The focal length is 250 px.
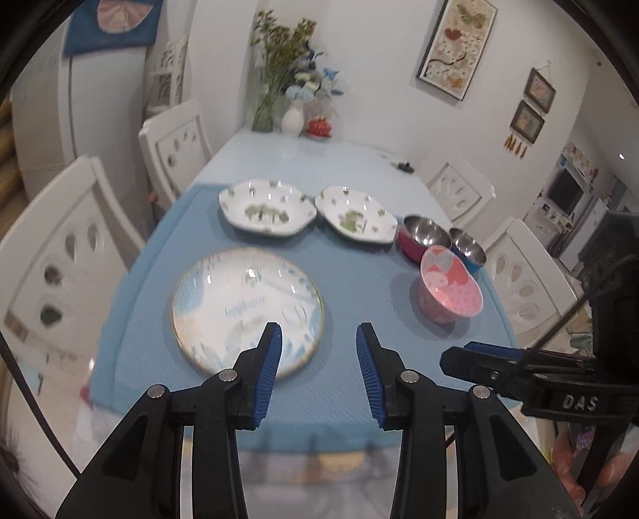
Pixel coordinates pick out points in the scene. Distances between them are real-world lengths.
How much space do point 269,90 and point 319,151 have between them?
320 mm

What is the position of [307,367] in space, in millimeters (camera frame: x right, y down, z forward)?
(-12, 122, 275)

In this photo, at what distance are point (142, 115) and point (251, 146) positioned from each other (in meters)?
0.665

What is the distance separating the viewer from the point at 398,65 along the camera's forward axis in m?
0.706

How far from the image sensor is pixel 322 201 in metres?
0.492

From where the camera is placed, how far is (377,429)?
234 millimetres

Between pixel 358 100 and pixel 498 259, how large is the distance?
2.631 feet

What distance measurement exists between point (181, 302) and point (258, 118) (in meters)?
0.829

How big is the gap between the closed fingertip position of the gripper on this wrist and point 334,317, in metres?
0.211

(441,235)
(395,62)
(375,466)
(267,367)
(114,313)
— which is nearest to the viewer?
(267,367)

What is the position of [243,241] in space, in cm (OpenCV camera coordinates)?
(-12.4, -3.9, 39.5)

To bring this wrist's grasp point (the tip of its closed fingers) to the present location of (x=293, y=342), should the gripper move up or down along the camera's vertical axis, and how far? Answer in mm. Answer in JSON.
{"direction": "down", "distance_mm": 60}

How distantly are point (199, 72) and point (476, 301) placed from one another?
1033 mm

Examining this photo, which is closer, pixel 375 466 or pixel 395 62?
pixel 375 466

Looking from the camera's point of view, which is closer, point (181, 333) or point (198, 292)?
point (181, 333)

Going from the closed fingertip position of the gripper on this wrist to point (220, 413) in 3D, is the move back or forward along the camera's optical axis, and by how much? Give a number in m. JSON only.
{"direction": "back", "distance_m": 0.073}

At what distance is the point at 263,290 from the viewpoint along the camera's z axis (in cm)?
33.4

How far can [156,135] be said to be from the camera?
41.2 cm

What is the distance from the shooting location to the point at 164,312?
0.269 metres

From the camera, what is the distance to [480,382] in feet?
0.328

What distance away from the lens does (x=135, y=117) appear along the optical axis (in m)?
0.708

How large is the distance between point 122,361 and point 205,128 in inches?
33.30

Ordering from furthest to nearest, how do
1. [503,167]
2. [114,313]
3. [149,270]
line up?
[503,167] → [149,270] → [114,313]

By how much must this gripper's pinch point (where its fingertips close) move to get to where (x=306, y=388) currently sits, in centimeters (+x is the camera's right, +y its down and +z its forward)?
(-1.2, 10.7, 12.5)

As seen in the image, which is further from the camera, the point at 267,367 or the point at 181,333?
the point at 181,333

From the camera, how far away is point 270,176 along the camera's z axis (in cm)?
59.2

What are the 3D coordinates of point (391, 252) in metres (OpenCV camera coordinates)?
(0.150, -0.025, 0.472)
